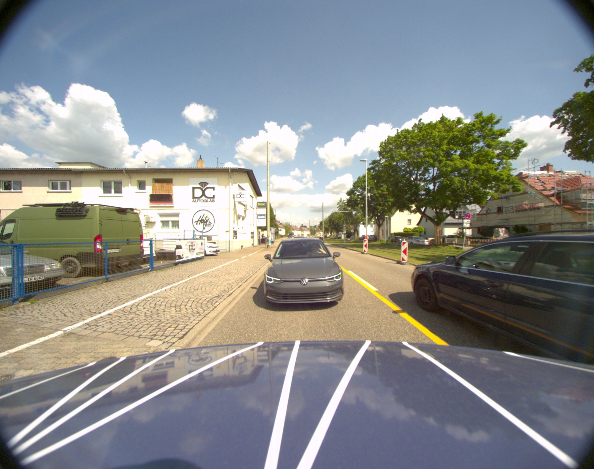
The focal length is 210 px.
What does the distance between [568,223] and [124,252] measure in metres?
37.7

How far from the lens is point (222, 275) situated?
8463 millimetres

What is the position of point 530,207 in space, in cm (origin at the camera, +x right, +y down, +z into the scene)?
(2830, -358, 2544)

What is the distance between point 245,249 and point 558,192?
34443 millimetres

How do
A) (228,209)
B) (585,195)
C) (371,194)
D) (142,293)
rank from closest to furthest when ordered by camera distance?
1. (142,293)
2. (228,209)
3. (585,195)
4. (371,194)

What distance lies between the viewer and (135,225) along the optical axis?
8.66 m

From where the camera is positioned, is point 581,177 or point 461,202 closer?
point 461,202

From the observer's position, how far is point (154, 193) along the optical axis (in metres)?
18.0

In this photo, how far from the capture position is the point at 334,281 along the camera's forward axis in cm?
426

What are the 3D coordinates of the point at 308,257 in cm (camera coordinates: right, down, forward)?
(31, 63, 626)

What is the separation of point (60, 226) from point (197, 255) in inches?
222

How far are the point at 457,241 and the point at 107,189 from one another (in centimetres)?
4283

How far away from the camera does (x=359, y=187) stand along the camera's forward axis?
39.0 metres

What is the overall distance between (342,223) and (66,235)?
70.6 m

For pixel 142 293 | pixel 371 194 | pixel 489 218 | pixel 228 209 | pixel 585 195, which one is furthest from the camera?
pixel 371 194

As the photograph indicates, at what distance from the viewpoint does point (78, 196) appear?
18316mm

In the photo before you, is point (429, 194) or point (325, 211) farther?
point (325, 211)

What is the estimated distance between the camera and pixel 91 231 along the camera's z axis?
696 centimetres

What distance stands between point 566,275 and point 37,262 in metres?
8.87

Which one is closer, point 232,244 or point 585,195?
point 232,244

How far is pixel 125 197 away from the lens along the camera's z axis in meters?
18.3

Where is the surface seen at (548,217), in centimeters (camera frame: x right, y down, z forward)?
(2930, -229, 2445)

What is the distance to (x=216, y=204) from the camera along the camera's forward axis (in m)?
18.2
